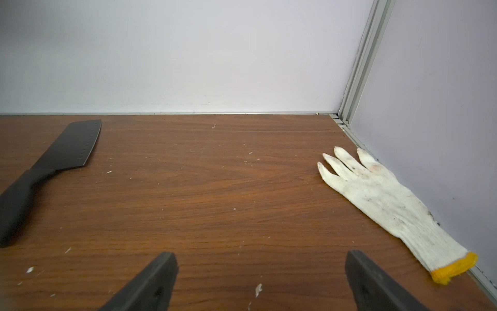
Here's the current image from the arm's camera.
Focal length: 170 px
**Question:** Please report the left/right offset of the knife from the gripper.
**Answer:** left by 0.337m

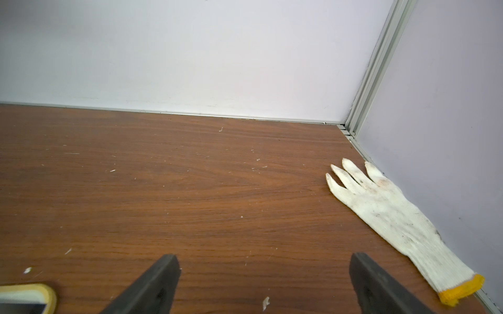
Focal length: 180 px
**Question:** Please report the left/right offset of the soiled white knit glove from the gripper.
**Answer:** right by 0.193m

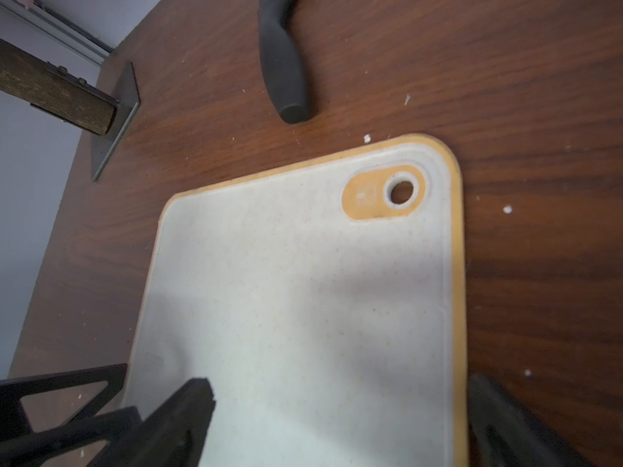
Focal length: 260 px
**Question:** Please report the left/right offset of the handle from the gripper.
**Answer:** left by 0.033m

